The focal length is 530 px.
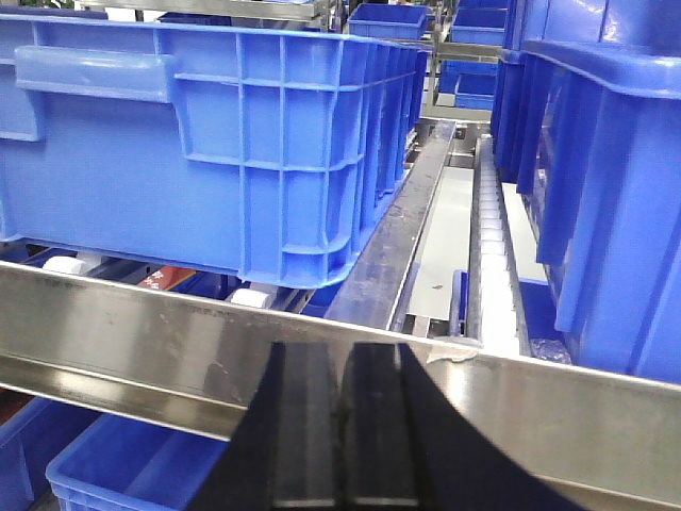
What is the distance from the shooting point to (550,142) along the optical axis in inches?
17.63

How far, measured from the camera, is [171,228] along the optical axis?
1.237 feet

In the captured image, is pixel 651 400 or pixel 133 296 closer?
pixel 651 400

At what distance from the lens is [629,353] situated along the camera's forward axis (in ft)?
0.929

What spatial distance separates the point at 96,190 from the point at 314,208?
0.162 metres

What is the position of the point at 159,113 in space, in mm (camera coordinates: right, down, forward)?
(-116, -80, 344)

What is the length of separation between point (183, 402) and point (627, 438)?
9.75 inches

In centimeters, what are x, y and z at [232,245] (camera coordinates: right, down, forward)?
(-7.4, 0.6, 36.9)

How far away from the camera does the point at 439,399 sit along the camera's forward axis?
0.300ft

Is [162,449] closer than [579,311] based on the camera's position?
No

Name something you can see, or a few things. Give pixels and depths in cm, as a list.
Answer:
- large blue crate (214, 139): 34.2 cm

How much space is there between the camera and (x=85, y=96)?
1.153 feet

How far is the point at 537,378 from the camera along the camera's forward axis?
0.878 feet

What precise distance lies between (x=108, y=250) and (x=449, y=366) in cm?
27.1

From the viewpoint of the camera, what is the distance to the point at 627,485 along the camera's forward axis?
0.273 m

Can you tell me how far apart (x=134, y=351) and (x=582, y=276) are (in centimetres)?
26.8

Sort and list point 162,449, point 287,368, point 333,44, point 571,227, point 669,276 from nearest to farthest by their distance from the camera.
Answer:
1. point 287,368
2. point 669,276
3. point 333,44
4. point 571,227
5. point 162,449

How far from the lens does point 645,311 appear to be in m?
0.273
